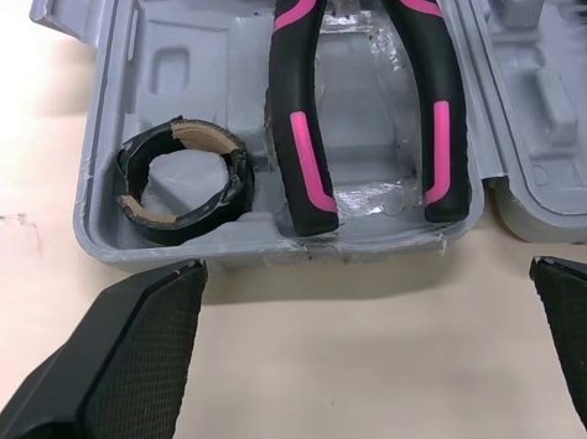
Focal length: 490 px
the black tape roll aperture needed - 4cm
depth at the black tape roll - 16cm
